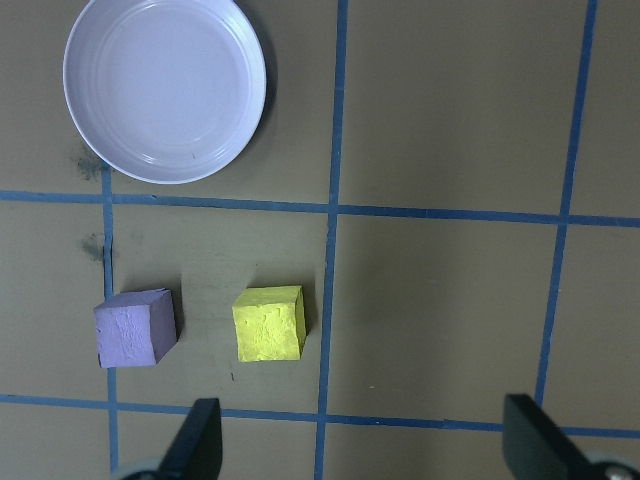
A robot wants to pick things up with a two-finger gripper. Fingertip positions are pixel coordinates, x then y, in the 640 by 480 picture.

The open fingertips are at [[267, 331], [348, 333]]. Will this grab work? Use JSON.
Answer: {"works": false, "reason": "finger_hits_object"}

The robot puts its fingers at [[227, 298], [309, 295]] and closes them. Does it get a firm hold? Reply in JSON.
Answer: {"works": true}

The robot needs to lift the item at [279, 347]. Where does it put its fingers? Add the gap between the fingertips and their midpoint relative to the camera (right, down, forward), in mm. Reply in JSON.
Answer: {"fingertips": [[231, 323], [310, 319]], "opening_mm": 81, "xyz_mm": [-56, 86, 474]}

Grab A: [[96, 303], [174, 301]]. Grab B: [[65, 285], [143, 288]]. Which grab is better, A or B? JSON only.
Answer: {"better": "A", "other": "finger_hits_object"}

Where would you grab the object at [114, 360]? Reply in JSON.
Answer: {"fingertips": [[95, 302], [177, 312]]}

